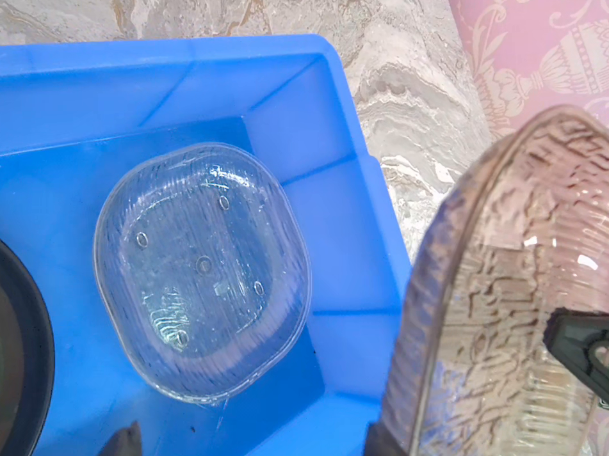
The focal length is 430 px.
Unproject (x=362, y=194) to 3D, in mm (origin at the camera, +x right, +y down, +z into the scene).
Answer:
(35, -21, 277)

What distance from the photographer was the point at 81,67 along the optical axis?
165 millimetres

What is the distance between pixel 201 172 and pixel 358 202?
10.4 cm

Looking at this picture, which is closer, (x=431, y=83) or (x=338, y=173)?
(x=338, y=173)

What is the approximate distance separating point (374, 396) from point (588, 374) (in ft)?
0.50

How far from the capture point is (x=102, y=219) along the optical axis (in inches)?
9.00

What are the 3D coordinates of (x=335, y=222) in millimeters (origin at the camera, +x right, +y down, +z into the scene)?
(19, -4, 298)

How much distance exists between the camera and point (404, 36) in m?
0.51

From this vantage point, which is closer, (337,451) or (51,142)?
(51,142)

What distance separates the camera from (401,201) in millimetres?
457

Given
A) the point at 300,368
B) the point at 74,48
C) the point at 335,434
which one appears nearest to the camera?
the point at 74,48

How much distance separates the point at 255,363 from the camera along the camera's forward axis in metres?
0.28

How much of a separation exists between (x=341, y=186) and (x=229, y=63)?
10.6 centimetres

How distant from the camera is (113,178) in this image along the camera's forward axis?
25.7cm

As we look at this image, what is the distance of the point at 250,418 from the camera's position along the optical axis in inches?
11.78

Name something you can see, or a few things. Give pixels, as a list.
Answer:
- clear plate [202, 270]

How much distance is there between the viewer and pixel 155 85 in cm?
20.9

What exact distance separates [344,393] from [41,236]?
234mm
